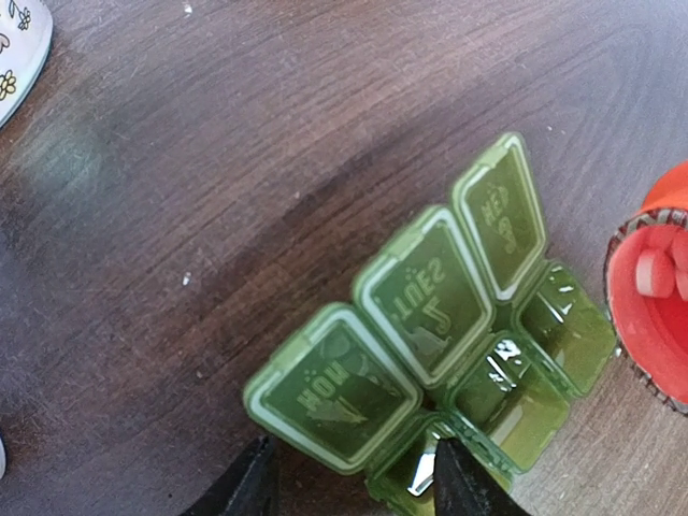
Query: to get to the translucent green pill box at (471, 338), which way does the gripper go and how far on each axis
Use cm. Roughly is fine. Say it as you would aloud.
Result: Three centimetres right, three centimetres up, one centimetre forward.
